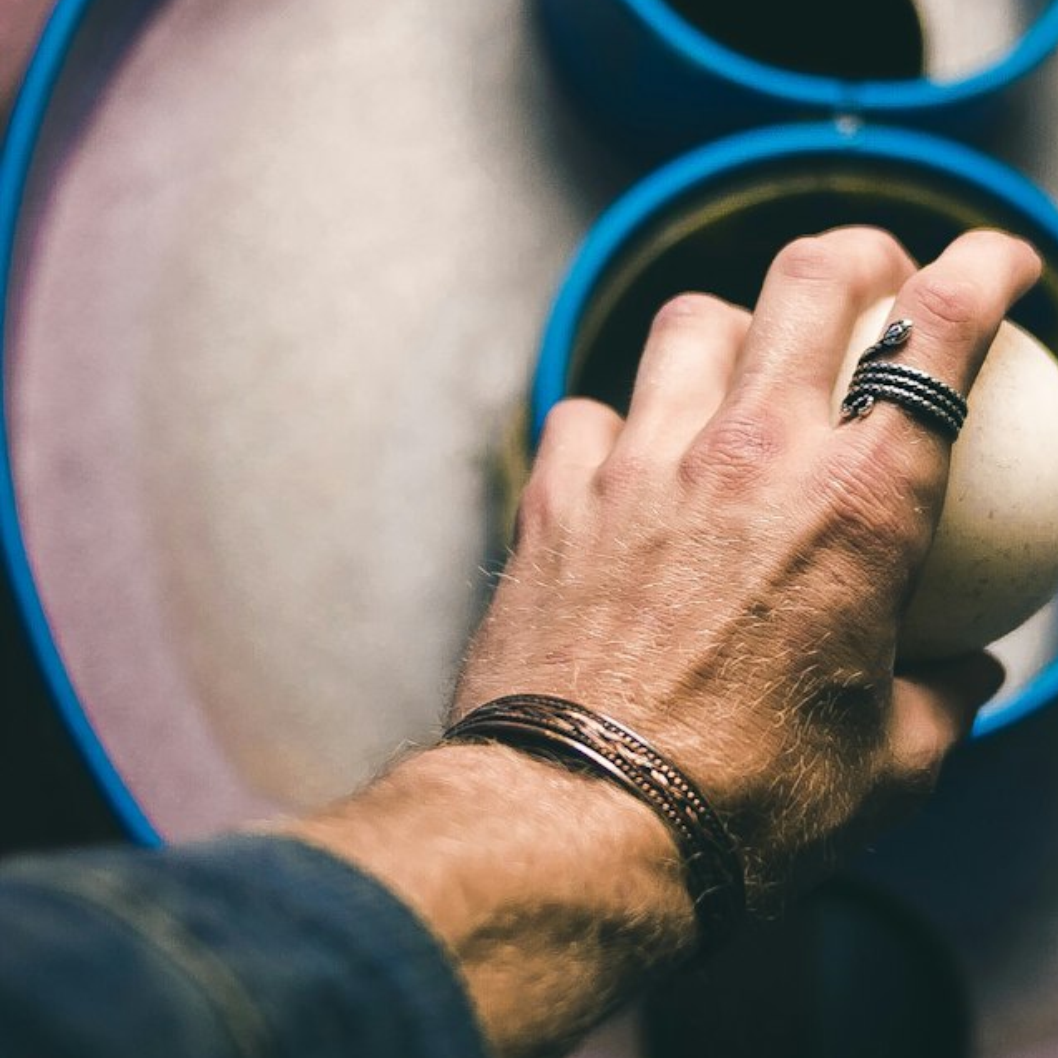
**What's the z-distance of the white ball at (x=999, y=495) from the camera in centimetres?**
roughly 55.0 centimetres

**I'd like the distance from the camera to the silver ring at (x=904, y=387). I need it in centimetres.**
roughly 48.0 centimetres

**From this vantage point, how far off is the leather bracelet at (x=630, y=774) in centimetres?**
roughly 42.2 centimetres

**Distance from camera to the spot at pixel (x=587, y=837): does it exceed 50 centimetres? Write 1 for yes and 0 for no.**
0

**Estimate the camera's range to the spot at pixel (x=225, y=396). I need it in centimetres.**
roughly 70.1 centimetres

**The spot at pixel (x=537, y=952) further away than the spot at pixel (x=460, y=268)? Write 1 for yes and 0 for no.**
0

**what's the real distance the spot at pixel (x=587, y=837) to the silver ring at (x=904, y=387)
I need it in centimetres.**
roughly 12.8 centimetres

